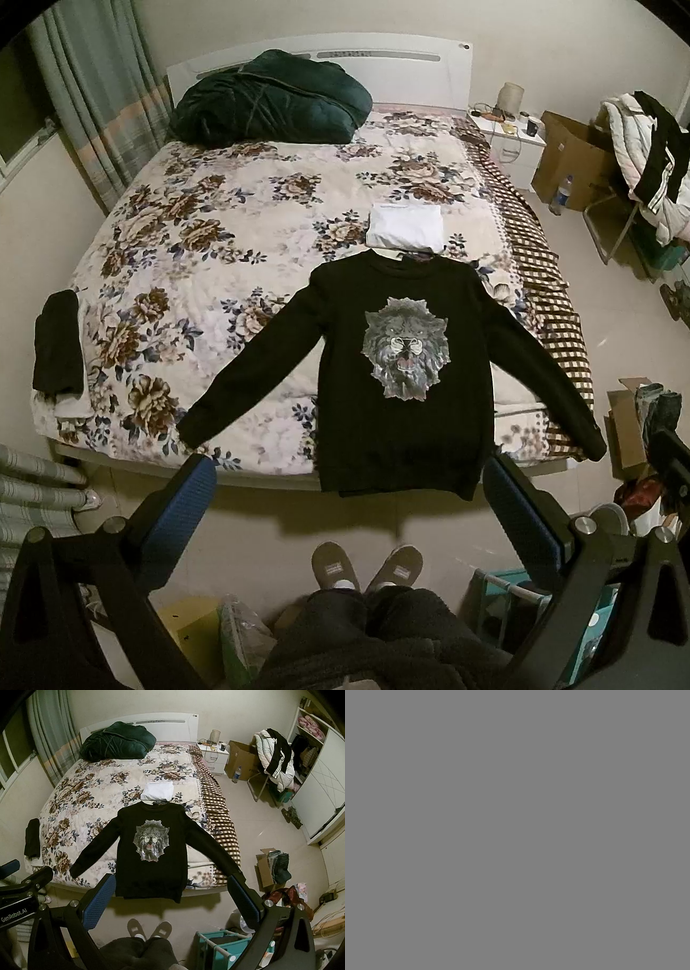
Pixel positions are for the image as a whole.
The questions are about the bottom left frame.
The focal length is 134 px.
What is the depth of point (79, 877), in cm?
62.1
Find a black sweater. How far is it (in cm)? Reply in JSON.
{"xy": [151, 849], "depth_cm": 70.2}
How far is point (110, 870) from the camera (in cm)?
66.5
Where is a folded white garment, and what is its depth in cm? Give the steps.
Location: (159, 790)
Opposite edges: (141, 794), (173, 791)
Apparent size = sqrt((173 - 141)^2 + (794 - 791)^2) = 32 px
Physical size: about 22.8 cm
Distance = focal length * physical size / apparent size = 134 * 22.8 / 32 = 95.5 cm
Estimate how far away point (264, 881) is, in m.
0.966
